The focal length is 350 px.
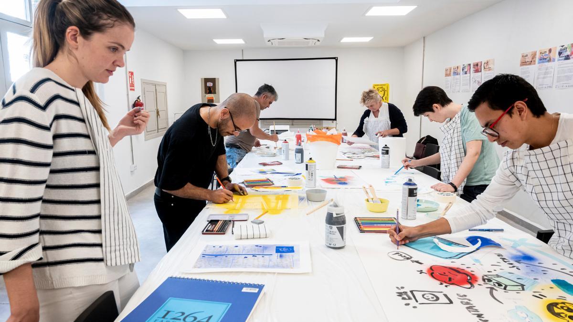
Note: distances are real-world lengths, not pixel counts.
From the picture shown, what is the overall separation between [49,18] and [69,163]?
1.30 feet

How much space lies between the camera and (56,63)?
0.96 m

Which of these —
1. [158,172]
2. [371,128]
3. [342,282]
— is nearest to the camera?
[342,282]

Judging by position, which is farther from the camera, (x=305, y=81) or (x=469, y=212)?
(x=305, y=81)

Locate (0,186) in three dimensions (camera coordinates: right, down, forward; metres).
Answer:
(-0.65, 0.06, 0.78)

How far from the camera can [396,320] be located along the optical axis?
3.16 ft

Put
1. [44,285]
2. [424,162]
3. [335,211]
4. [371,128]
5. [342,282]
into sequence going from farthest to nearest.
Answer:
1. [371,128]
2. [424,162]
3. [335,211]
4. [342,282]
5. [44,285]

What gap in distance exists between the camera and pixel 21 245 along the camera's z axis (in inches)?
32.0

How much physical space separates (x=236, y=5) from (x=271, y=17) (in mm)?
882

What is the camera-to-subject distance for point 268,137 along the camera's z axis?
431cm

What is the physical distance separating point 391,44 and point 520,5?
12.2 ft

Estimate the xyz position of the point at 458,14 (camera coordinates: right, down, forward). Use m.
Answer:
(2.45, -2.10, 4.94)

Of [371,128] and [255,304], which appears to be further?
[371,128]

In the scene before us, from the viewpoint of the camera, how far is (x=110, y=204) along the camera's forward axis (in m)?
1.00

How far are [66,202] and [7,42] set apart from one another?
3.05m

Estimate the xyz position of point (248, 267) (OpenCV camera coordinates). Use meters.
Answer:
(-0.14, 0.39, 1.25)

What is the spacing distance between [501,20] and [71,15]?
4.88m

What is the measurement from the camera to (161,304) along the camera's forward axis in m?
1.02

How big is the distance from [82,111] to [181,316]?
24.8 inches

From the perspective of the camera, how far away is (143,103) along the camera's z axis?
579 cm

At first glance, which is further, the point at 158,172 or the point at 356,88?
the point at 356,88

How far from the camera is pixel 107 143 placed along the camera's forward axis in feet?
3.39

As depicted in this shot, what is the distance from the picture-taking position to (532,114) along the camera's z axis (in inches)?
53.7
